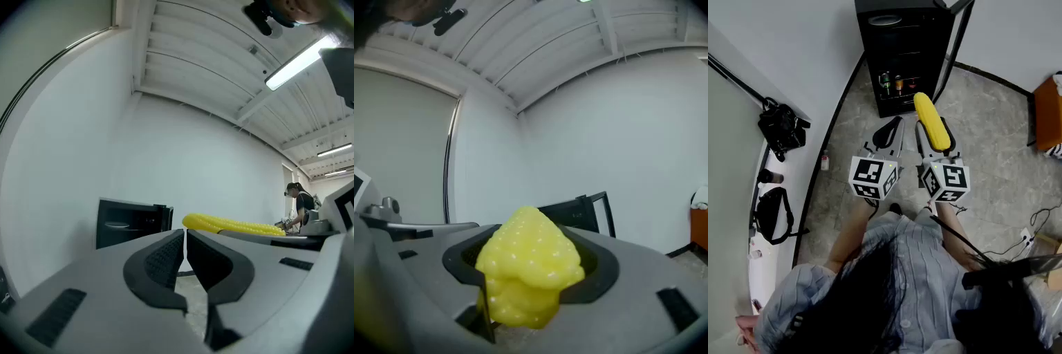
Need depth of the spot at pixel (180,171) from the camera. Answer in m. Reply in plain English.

1.39 m from the camera.

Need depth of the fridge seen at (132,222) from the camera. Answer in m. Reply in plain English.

0.73 m from the camera.

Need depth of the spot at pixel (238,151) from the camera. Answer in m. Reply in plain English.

1.71 m from the camera.

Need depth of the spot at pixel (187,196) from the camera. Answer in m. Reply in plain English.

1.34 m from the camera.

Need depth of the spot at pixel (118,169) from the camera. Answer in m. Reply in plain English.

1.19 m from the camera.

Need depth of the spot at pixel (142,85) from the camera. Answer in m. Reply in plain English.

1.34 m from the camera.

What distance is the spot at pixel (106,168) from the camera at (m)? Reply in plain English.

It's 1.13 m away.

